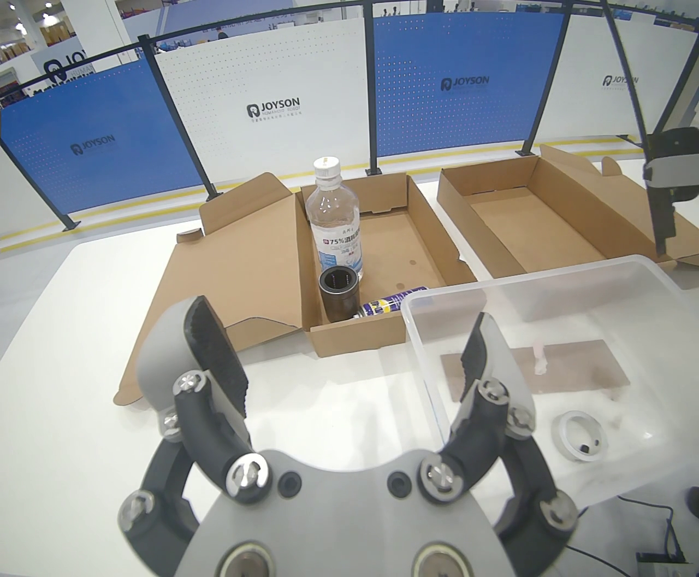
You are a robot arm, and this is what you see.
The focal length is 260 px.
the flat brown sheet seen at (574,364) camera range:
30.3 cm
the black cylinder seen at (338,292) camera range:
31.6 cm
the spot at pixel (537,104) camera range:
207.0 cm
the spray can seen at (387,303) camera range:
33.2 cm
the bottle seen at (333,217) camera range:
31.5 cm
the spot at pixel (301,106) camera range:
195.1 cm
